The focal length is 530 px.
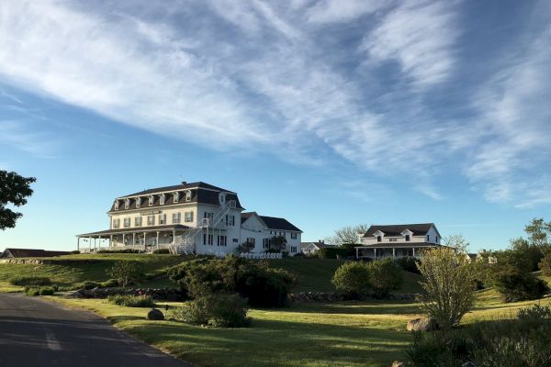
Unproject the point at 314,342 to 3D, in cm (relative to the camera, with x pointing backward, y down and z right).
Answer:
(-1359, 407, 100)

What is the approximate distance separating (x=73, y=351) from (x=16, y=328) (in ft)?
18.5

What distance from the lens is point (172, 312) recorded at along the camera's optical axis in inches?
872

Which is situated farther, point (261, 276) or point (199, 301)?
point (261, 276)

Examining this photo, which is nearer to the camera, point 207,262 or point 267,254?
point 207,262

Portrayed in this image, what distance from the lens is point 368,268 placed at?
137 ft

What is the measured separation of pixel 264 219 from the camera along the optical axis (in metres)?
79.8

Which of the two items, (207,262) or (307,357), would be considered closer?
(307,357)

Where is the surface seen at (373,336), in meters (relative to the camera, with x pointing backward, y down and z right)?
(-15.75, 4.53, 2.90)

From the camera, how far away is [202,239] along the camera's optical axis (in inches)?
2510

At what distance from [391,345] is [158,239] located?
183 ft

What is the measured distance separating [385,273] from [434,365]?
3403cm

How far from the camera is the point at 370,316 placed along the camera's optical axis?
88.8 feet

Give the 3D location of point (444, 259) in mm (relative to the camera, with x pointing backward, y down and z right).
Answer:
(-17812, 2536, 5672)

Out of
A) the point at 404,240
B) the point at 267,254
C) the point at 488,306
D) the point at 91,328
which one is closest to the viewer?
the point at 91,328

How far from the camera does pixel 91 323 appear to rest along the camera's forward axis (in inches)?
753

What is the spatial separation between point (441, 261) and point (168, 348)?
378 inches

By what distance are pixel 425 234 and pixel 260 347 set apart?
231 ft

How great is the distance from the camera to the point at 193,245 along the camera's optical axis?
61656 mm

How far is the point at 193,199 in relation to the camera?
6525cm

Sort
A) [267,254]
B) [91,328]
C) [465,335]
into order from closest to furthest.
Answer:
1. [465,335]
2. [91,328]
3. [267,254]

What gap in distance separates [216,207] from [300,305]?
1287 inches

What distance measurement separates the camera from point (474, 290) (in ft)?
59.6
